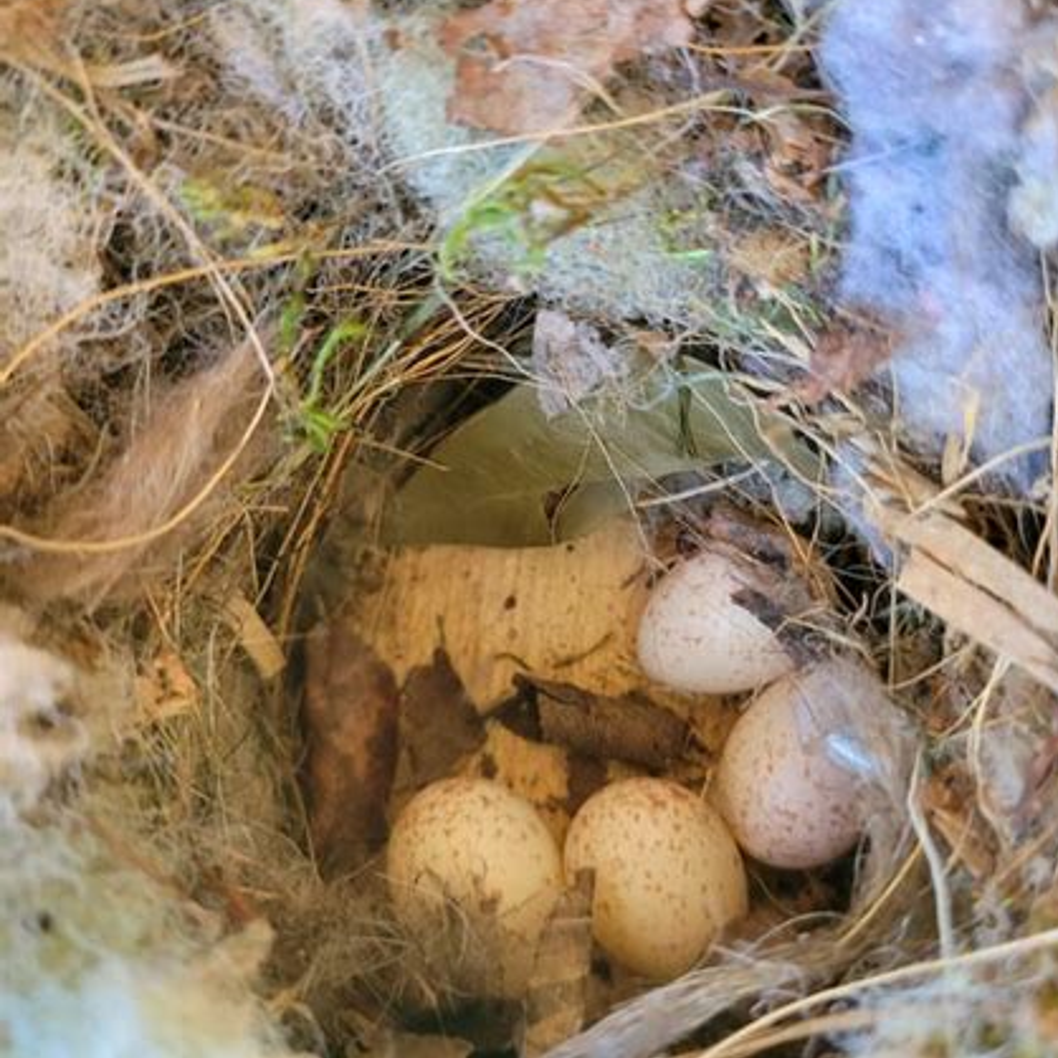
> Any idea how far the egg clutch at pixel (666,823) is from the brown dead leaf at pixel (616,1)? Tell me briefly.
Just about 6 centimetres.
> Camera-to-brown dead leaf at pixel (616,1) range? Tell me briefly.
Close to 15 centimetres.
> How long is the egg clutch? Tell me briefly.
Roughly 4 centimetres.
